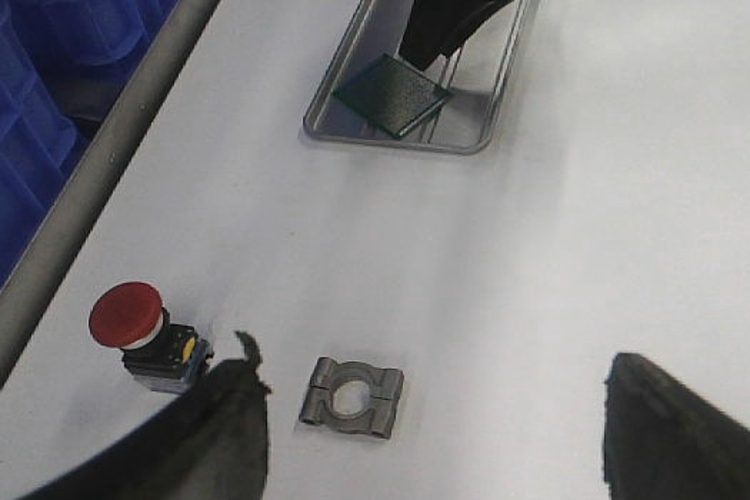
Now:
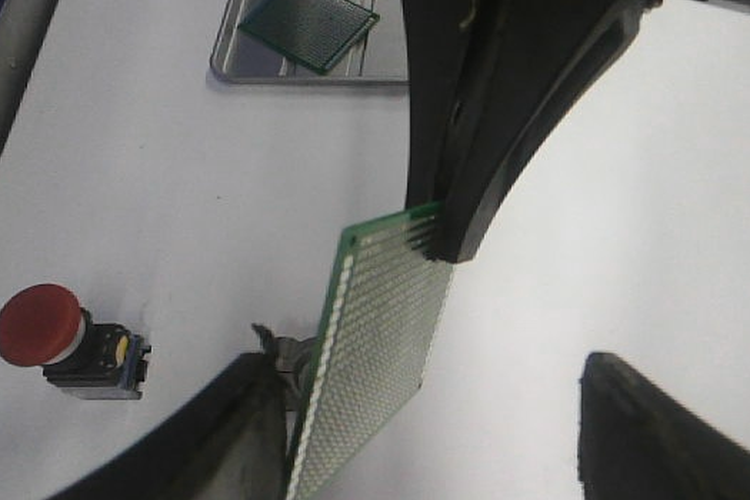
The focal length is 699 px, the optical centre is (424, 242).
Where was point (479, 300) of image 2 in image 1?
[505, 350]
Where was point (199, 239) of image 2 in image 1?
[269, 267]
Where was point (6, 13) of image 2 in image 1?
[144, 64]
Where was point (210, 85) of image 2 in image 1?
[301, 139]
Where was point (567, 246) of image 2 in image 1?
[594, 311]
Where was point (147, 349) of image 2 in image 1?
[210, 354]
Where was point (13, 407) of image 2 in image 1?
[92, 389]
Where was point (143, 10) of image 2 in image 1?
[255, 73]
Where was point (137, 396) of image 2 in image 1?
hidden
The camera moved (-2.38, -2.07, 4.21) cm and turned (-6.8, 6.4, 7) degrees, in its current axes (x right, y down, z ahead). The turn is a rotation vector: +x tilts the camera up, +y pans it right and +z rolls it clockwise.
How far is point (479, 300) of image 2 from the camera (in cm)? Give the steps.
Same point in image 1: (505, 350)
Lens distortion: small
With the camera's turn undone = (505, 350) rotated by (6.8, -6.4, -7) degrees = (434, 260)
Disparity in x = 434 - 479 = -45 px
Pixels from centre = 434 - 424 = 10 px
Depth = (focal length × move right - pixels from centre × move ahead) / disparity = (699 × (-2.38) - 10 × 4.21) / (-45) = (-1663.62 - 42.1) / (-45) = -1705.72 / (-45) = 37.9 cm
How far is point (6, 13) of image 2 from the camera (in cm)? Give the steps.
Same point in image 1: (144, 64)
Lens distortion: small
With the camera's turn undone = (144, 64) rotated by (6.8, -6.4, -7) degrees = (9, 4)
Disparity in y = 4 - 13 = -9 px, too small to triangulate
Estimated depth ≈ 47.2 cm
